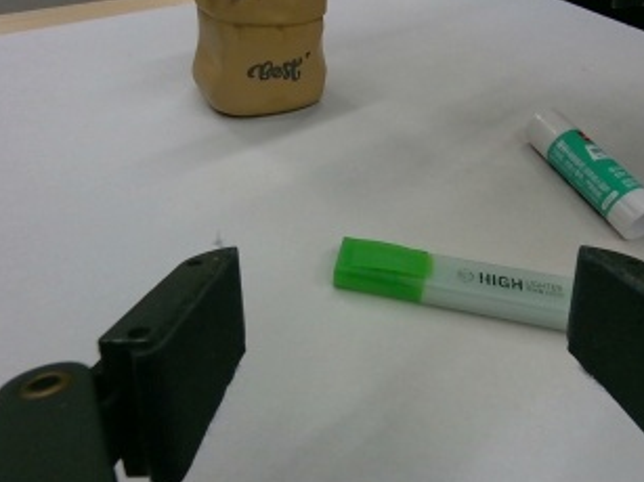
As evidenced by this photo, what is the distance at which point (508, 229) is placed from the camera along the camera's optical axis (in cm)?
23.3

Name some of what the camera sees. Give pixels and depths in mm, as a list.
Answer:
- cup (261, 49): 261 mm
- glue stick (596, 172): 236 mm

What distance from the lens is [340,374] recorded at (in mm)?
174

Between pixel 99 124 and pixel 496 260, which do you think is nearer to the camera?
pixel 496 260

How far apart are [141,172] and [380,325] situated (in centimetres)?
15.5

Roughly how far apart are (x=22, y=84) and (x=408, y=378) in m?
0.305

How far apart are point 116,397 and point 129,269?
151 mm

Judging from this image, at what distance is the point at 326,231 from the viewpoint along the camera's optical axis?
22.7cm

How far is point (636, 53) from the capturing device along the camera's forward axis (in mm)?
411

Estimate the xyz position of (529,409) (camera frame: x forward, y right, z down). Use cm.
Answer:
(16.4, 7.9, 6.4)

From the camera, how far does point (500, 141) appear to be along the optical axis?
29.2 cm

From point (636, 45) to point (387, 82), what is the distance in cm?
29.1

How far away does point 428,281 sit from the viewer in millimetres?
190

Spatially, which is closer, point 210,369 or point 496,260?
point 210,369

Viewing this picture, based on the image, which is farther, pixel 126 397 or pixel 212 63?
pixel 212 63

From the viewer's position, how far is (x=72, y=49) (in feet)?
1.152

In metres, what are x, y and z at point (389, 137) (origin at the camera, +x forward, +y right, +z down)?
(0.289, 0.044, -0.067)

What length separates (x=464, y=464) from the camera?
0.494ft
